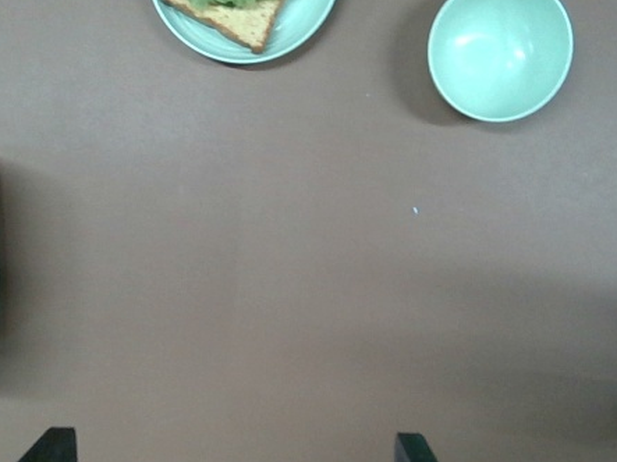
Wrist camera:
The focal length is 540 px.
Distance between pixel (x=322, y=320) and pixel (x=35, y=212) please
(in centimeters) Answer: 34.9 centimeters
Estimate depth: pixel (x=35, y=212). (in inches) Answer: 23.4 inches
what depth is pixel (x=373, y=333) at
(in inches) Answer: 24.1 inches
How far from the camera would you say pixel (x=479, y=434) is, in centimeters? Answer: 62.6 centimeters
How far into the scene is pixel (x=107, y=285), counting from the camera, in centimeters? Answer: 60.3 centimeters
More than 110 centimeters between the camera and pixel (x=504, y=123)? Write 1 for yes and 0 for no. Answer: 0
